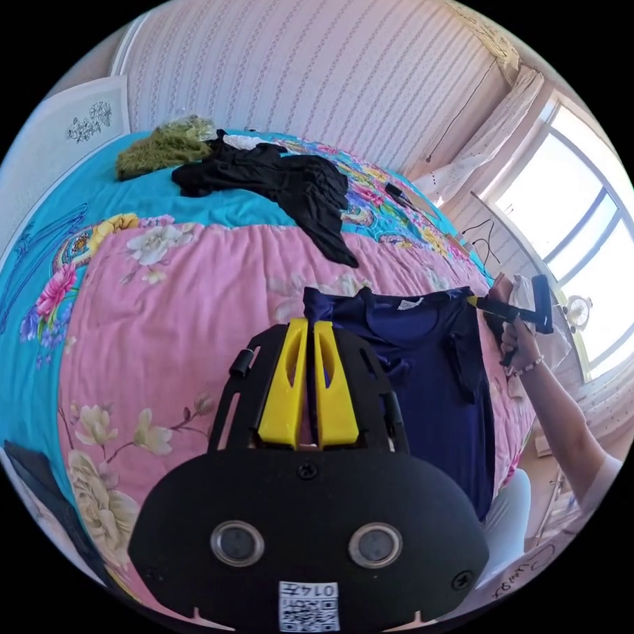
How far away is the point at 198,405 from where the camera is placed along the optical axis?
212mm

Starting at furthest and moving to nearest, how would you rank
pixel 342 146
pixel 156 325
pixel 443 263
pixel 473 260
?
pixel 342 146 → pixel 473 260 → pixel 443 263 → pixel 156 325

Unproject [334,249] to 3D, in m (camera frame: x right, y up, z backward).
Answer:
(0.044, 0.172, -0.477)

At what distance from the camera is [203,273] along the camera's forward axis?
1.013 ft

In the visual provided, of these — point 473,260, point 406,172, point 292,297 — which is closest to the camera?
point 292,297

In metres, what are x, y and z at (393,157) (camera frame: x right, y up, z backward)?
(0.750, 1.561, -1.448)

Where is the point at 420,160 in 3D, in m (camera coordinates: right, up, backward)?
(1.088, 1.634, -1.470)

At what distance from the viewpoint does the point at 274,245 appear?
1.364ft

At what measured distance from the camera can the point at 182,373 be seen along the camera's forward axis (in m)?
0.223

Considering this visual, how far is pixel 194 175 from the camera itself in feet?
1.368

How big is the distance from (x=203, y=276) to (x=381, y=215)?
78.2 centimetres

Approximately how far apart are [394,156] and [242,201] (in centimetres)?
185.5

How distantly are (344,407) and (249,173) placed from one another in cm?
70.5

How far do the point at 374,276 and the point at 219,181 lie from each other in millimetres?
520

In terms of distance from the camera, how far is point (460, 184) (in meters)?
1.453

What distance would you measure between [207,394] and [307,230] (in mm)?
440

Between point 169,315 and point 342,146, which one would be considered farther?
point 342,146

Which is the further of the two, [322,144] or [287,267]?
[322,144]

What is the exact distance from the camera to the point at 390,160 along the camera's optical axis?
1474mm

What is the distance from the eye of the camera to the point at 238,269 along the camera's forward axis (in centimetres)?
34.8

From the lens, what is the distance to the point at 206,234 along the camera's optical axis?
358 mm

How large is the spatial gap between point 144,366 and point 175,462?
13.8cm

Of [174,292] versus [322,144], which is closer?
[174,292]
